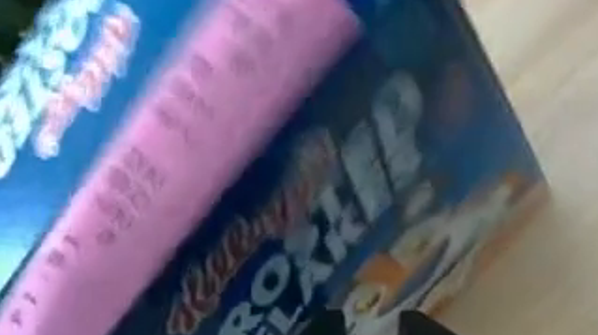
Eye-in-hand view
Could you estimate how far the spot at pixel (x=269, y=87) is from the camera, in cm? about 7.4 centimeters
What depth would a depth sensor at the camera report for the spot at pixel (x=555, y=30), in cm? about 17.1 centimeters
For this image, determine the depth of the spot at pixel (x=542, y=184). (in cm) about 15.1 centimeters
Work out how far the spot at pixel (x=130, y=36) is from the camera's viewpoint. (in cm) about 7.5 centimeters
What is the direct line distance between the spot at pixel (x=555, y=30) and the spot at pixel (x=186, y=43), in cm? about 13.2 centimeters
What's the camera depth reading for the spot at pixel (x=30, y=15), in cm? about 29.4 centimeters
